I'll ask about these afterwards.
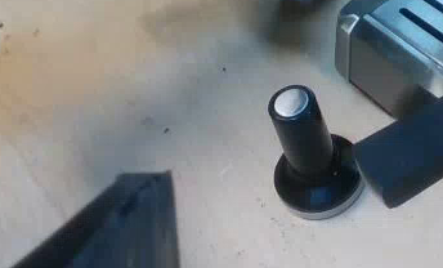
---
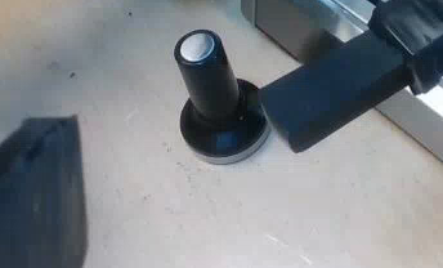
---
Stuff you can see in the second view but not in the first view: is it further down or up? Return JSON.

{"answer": "down"}

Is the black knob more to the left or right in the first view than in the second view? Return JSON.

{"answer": "right"}

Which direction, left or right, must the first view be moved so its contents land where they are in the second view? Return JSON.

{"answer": "left"}

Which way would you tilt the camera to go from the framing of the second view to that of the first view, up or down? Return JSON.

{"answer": "up"}

